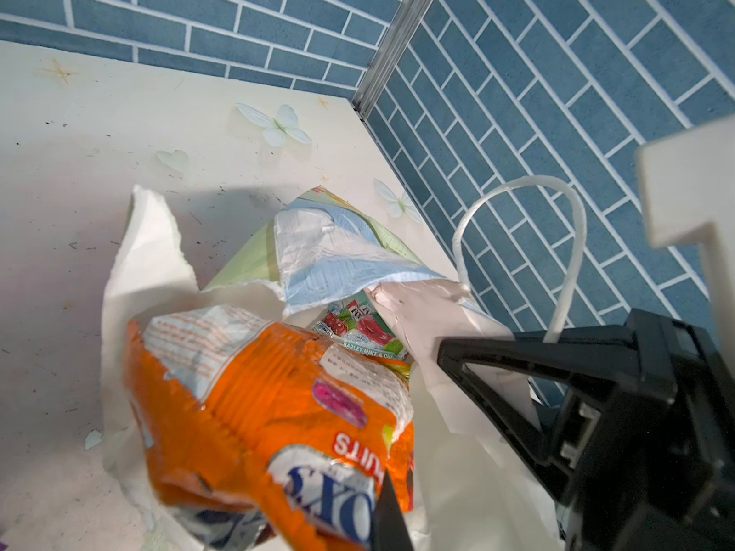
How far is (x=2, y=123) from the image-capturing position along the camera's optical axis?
289mm

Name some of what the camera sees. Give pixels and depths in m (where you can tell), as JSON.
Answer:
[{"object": "smaller cherry-print packet", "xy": [359, 328]}, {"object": "orange packet", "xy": [262, 396], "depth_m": 0.077}]

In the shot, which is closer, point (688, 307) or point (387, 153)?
point (688, 307)

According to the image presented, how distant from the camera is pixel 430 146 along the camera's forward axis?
0.631m

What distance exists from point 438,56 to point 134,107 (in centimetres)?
48.5

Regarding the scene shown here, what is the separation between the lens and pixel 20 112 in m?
0.302

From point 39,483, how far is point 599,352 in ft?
1.089

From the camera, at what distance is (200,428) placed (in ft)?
0.239

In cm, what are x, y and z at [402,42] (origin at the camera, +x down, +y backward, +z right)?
(-41.3, -61.6, 6.7)

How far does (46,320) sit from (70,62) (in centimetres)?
28.7

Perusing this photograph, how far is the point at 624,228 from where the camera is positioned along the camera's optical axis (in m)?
0.453

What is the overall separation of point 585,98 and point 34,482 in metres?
0.693

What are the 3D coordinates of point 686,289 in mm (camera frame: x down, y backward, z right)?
(18, -421, 439)

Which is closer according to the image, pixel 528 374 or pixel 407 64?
pixel 528 374

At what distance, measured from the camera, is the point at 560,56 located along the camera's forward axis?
465mm

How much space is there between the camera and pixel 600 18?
1.407ft

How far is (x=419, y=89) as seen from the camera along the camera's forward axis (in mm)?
618

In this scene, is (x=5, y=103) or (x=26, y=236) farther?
(x=5, y=103)
